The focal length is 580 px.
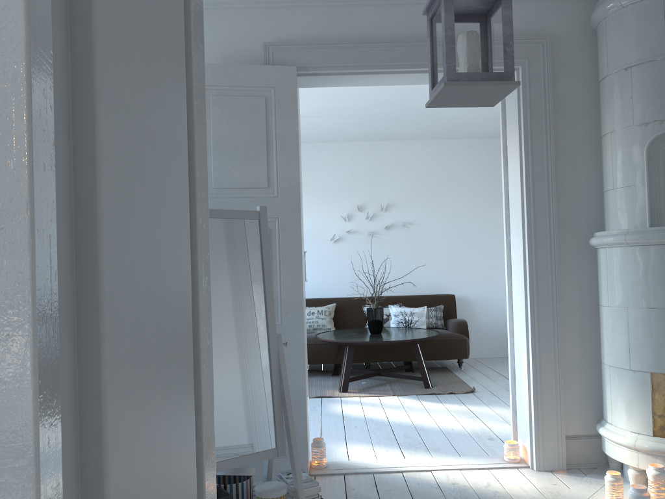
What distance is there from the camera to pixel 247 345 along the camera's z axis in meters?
2.56

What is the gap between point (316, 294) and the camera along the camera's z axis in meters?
7.31

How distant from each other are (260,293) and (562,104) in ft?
6.99

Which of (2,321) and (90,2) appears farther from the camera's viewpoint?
(90,2)

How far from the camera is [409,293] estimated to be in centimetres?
733

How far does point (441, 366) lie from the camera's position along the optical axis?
22.4ft

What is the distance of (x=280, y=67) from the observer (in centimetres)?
325

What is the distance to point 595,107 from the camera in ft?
11.1

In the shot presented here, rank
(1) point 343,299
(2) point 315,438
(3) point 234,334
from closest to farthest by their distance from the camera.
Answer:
(3) point 234,334, (2) point 315,438, (1) point 343,299

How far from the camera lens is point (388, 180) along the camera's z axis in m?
7.35

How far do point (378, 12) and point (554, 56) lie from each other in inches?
42.0

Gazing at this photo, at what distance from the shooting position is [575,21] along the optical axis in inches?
134

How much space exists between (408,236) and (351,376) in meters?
2.03

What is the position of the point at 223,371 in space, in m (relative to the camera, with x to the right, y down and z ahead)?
(-0.47, 0.48, 2.47)

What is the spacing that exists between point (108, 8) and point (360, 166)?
7.11m

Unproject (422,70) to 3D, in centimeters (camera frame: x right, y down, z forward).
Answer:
(52, -110, 335)

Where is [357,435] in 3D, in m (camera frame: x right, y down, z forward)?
(0.18, 1.25, 4.10)

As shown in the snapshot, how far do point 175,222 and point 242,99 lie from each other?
290cm

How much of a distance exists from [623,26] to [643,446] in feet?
7.00

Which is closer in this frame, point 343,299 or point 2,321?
point 2,321

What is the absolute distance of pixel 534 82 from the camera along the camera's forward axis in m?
3.33

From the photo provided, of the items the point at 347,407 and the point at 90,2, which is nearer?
the point at 90,2

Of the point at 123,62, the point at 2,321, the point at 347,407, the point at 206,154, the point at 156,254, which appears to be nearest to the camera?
the point at 2,321
